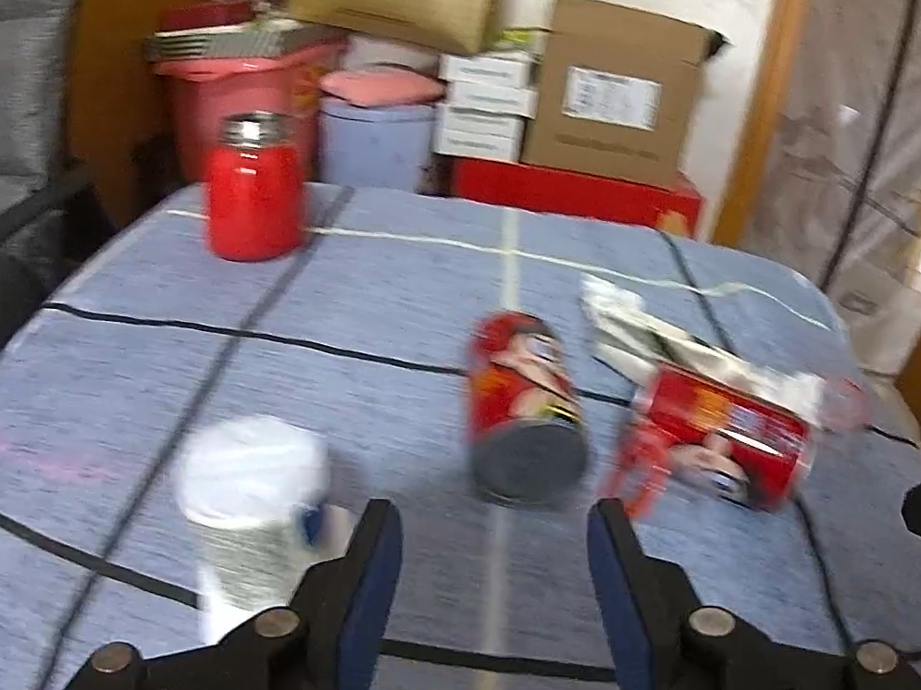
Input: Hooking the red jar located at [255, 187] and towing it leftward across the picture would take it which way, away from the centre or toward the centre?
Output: Away from the centre.
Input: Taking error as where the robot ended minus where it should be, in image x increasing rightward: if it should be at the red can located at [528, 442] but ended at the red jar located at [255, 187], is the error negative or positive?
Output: Negative.
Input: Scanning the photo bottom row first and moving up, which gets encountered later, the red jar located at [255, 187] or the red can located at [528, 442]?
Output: The red jar.
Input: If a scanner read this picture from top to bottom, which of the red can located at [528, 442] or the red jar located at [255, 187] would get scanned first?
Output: The red jar.
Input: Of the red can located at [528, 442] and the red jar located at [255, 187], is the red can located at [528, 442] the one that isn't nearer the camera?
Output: No.
